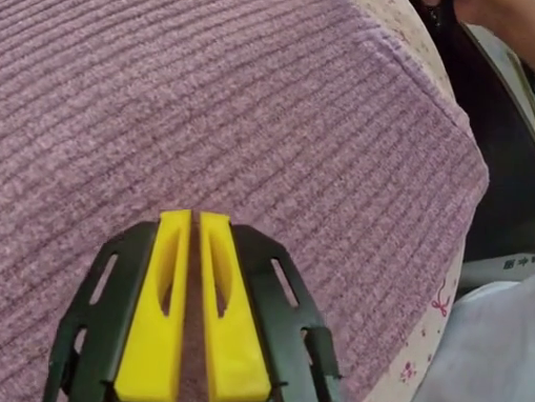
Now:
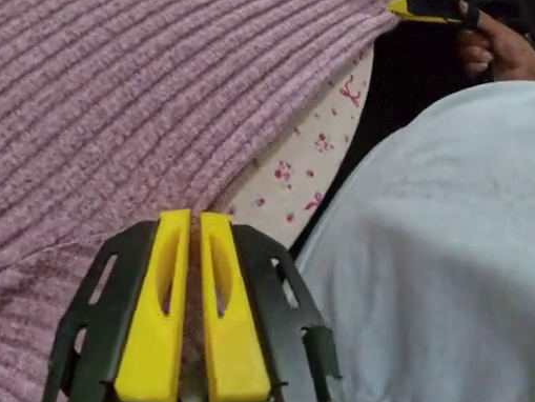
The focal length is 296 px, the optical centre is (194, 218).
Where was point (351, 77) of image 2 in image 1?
[443, 283]
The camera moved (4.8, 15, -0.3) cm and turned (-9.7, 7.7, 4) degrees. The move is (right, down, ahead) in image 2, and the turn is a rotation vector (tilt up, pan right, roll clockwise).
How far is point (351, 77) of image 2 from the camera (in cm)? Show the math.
Match in image 1: (443, 283)
Lens distortion: too large to triangulate
Depth ≈ 25.8 cm
